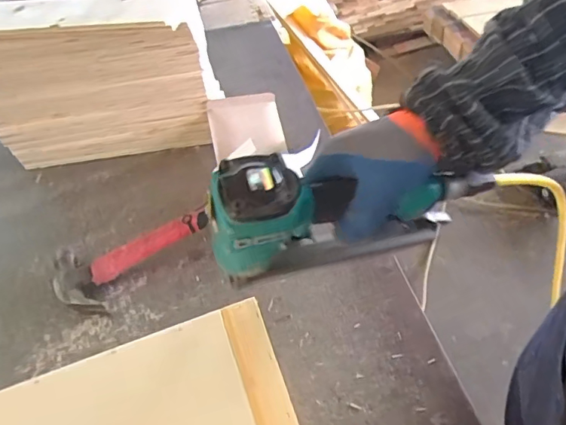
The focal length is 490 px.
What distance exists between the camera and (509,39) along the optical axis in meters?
0.383

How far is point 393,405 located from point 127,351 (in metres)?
0.269

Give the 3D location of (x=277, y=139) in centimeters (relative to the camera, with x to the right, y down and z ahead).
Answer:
(-0.8, -12.4, 83.2)

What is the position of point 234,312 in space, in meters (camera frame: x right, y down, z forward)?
(-0.044, 0.091, 0.476)

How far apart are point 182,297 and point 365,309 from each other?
23.6cm

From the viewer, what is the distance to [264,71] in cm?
106.1

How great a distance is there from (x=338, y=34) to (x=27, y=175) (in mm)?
1206

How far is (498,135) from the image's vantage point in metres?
0.387

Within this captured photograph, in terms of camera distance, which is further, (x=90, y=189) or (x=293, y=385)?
(x=90, y=189)

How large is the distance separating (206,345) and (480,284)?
1322 millimetres

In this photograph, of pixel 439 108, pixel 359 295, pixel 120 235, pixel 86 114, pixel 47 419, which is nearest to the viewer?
pixel 439 108

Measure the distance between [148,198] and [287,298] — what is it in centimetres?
30.7

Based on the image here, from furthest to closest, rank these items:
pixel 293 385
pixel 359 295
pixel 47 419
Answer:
pixel 359 295 > pixel 293 385 > pixel 47 419

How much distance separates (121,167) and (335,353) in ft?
1.645

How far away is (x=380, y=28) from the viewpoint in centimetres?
244.3

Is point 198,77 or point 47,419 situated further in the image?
point 198,77

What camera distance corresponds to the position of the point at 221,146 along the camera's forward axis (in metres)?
0.801

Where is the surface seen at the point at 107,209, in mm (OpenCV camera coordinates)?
(-269, -7, 797)

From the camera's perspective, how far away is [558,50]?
37.5 centimetres

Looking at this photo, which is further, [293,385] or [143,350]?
[293,385]

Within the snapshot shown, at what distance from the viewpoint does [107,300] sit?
0.665 metres

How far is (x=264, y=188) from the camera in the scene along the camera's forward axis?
1.136ft

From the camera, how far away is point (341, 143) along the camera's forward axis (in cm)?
39.7
